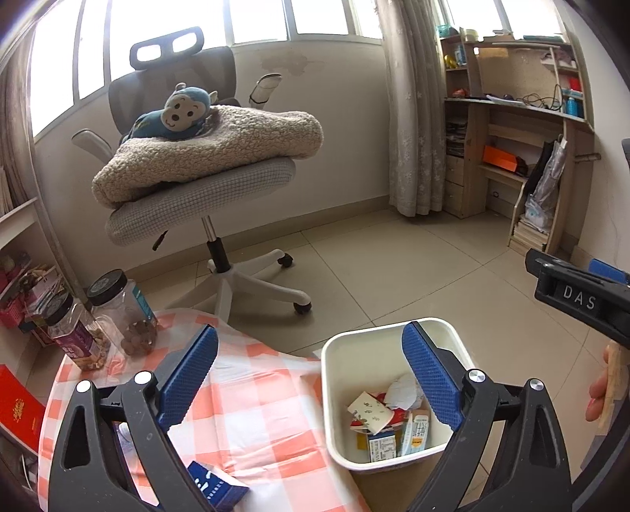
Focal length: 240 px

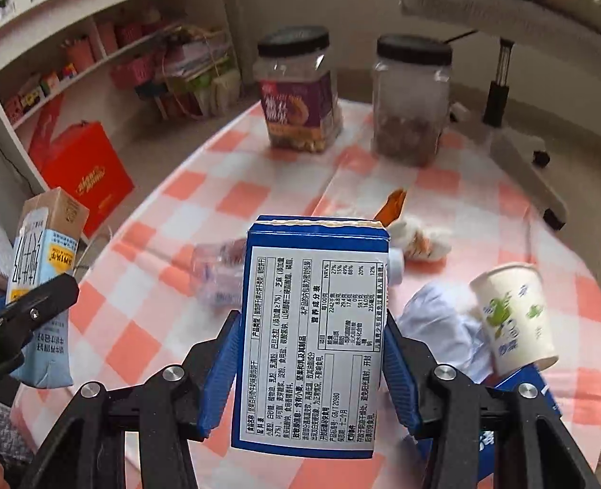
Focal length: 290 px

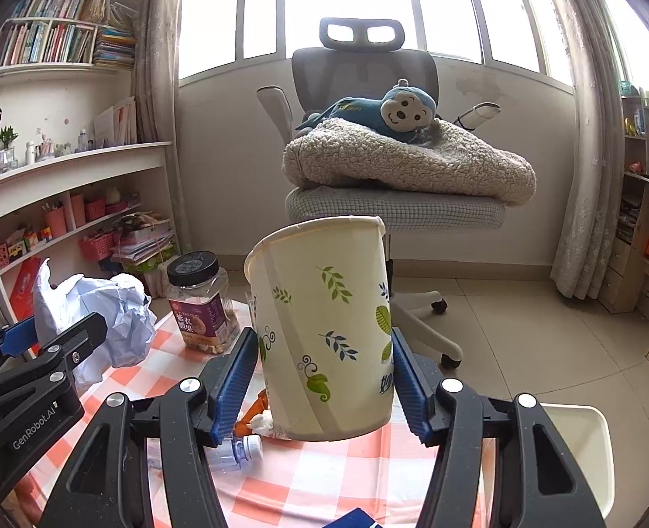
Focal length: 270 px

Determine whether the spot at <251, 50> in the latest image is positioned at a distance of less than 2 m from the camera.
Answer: yes
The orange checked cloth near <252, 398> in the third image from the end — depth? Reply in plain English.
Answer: The z-distance from the camera to the orange checked cloth near <252, 398> in the third image from the end is 0.300 m.
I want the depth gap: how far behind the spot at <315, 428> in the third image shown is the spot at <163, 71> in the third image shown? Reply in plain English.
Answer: Behind the spot at <315, 428> in the third image shown, at a greater camera distance, sits the spot at <163, 71> in the third image shown, by 0.821 m.
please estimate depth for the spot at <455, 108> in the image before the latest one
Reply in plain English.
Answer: The range from the camera to the spot at <455, 108> in the image before the latest one is 0.805 m.
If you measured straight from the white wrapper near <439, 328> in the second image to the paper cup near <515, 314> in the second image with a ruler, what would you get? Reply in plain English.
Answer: The direct distance between the white wrapper near <439, 328> in the second image and the paper cup near <515, 314> in the second image works out to 0.072 m.
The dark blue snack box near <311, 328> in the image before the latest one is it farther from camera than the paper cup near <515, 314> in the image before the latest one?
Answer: no
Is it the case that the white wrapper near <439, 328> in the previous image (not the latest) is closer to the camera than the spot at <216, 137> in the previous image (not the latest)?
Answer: yes
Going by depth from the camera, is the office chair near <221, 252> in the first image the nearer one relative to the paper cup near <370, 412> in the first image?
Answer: no
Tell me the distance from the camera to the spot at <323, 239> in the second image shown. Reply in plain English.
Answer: The range from the camera to the spot at <323, 239> in the second image shown is 0.113 m.
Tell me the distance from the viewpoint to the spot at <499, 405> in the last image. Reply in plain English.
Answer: From the lens, the spot at <499, 405> in the last image is about 0.066 m away.
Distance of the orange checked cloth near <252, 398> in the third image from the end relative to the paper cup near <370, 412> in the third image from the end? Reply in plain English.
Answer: From the paper cup near <370, 412> in the third image from the end to the orange checked cloth near <252, 398> in the third image from the end it is 0.233 m.
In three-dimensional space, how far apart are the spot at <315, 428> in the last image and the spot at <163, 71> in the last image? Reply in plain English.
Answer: The spot at <163, 71> in the last image lies at a distance from the spot at <315, 428> in the last image of about 1.542 m.
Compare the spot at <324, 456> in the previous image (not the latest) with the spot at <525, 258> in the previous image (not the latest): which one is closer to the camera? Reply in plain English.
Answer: Of the spot at <324, 456> in the previous image (not the latest) and the spot at <525, 258> in the previous image (not the latest), the shallower in depth is the spot at <324, 456> in the previous image (not the latest).
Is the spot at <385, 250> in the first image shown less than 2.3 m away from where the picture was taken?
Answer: yes
